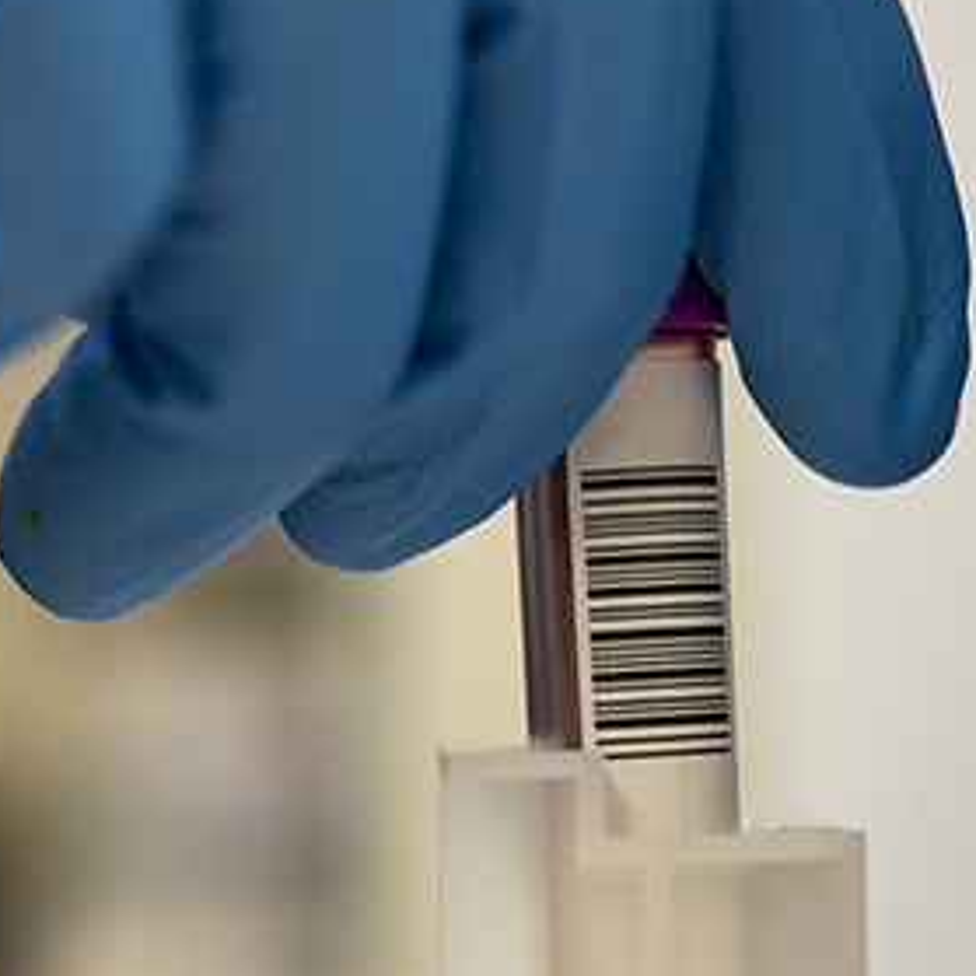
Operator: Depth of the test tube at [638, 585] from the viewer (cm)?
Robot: Approximately 14.6cm.
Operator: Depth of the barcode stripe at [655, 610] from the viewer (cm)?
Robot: Approximately 14.6cm.
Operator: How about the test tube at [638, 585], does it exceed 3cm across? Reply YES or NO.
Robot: NO.
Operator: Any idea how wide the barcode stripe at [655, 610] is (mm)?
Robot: Approximately 8mm.
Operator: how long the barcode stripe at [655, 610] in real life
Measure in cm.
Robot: Approximately 1.8cm.
